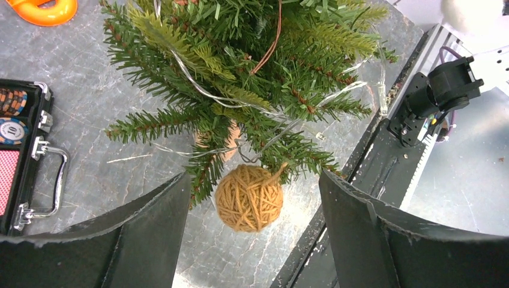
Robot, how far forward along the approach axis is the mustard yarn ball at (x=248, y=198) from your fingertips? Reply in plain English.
Only counting the approach direction, the mustard yarn ball at (x=248, y=198) is forward of the fingertip plane by 0.4 in.

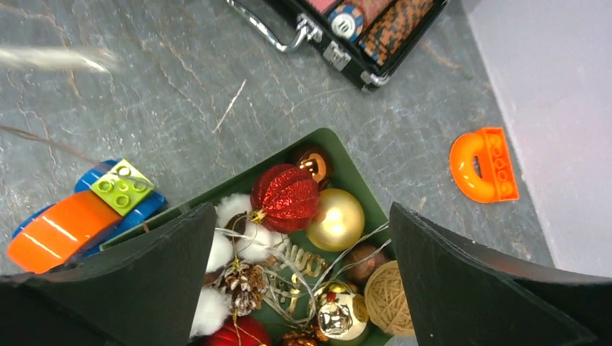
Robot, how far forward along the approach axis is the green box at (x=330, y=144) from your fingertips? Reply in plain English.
Only counting the approach direction, the green box at (x=330, y=144) is forward of the fingertip plane by 4.8 in.

